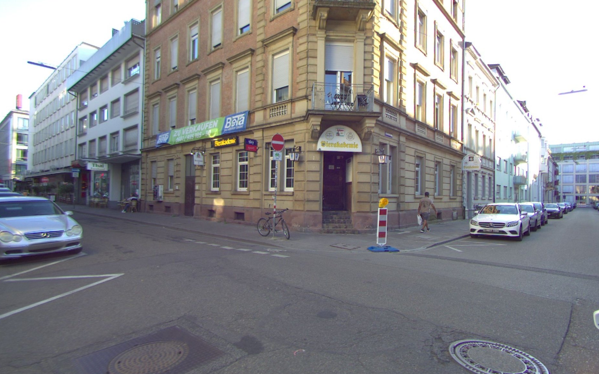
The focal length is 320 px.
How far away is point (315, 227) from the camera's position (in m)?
12.6

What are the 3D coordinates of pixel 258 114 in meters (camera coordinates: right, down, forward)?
(-1.89, -3.20, 14.68)

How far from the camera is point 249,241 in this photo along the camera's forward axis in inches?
426

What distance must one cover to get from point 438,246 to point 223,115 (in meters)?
11.8

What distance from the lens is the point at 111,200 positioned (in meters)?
28.1

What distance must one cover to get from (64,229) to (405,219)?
1343 centimetres

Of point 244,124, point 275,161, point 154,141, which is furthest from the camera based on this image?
point 154,141

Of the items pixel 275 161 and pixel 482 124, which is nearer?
pixel 275 161

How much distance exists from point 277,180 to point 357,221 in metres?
3.83

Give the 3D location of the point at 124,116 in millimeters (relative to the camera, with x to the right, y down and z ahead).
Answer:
(-14339, -5561, 26100)

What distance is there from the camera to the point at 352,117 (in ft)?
40.9

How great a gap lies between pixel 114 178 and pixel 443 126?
88.7ft

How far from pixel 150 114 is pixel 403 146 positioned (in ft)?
58.2

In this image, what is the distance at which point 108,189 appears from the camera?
28243 mm

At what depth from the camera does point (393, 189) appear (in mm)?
14790

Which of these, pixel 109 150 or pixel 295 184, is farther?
pixel 109 150

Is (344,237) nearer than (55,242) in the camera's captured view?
No

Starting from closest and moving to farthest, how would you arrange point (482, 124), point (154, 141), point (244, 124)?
point (244, 124), point (154, 141), point (482, 124)

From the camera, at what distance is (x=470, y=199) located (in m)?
24.5

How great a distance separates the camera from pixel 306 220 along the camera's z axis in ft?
41.2

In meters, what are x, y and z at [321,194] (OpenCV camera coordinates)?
(1.00, 0.33, 14.40)

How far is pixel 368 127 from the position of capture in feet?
39.5

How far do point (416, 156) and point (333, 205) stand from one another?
6.07 m
